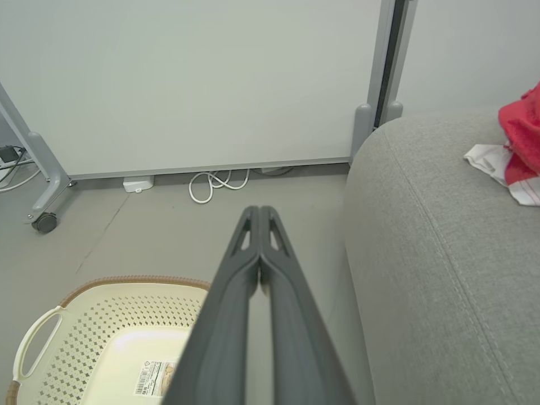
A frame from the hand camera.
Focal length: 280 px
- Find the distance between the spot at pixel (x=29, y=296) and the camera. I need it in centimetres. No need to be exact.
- 64 centimetres.
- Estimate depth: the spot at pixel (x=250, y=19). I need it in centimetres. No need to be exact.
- 59 centimetres.
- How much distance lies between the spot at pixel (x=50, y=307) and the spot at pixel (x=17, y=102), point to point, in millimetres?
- 562 millimetres.
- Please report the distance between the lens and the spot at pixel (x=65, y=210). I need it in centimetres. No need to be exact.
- 87 centimetres.
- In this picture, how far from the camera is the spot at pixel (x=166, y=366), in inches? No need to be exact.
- 20 inches.
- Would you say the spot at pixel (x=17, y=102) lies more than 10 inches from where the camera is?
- Yes.
